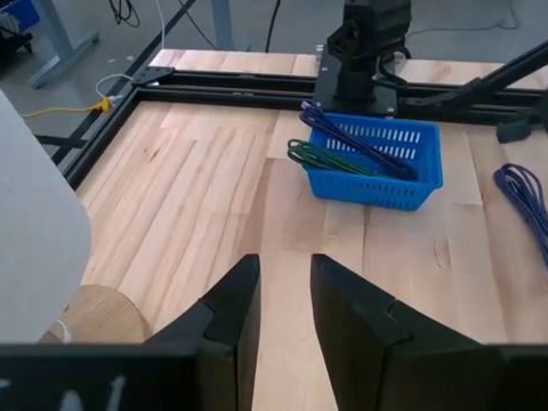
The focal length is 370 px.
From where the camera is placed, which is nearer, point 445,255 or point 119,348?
point 119,348

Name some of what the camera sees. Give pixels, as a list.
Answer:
- blue basket (375, 166)

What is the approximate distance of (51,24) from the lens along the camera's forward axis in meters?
2.38

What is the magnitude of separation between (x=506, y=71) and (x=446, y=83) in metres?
0.11

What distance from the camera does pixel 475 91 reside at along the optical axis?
530mm

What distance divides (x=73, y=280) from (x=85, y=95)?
2.46 metres

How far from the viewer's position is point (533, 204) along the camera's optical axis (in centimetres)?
44.3

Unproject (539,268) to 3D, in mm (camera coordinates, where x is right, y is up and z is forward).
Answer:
(279, -67, 401)

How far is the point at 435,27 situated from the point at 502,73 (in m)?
2.56

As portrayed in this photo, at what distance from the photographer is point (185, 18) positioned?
9.275 feet

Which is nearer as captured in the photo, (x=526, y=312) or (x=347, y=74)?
(x=526, y=312)

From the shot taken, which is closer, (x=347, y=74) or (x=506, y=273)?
(x=506, y=273)

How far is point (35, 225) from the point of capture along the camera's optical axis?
6.83 inches

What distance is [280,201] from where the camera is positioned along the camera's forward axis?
0.47 meters

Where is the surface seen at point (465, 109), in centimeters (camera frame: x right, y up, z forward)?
(28.0, 14.2, 55.7)

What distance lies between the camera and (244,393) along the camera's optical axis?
72 mm

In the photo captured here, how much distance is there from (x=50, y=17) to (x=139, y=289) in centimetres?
272.3

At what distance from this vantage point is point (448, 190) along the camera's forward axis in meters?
0.48
